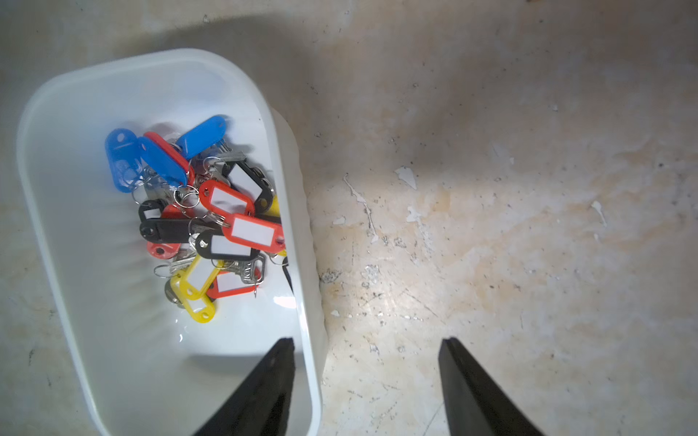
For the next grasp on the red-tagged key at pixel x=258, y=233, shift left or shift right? left
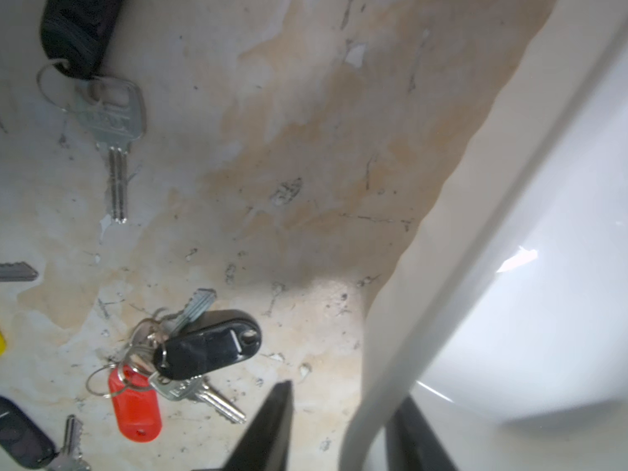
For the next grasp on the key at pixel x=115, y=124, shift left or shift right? left
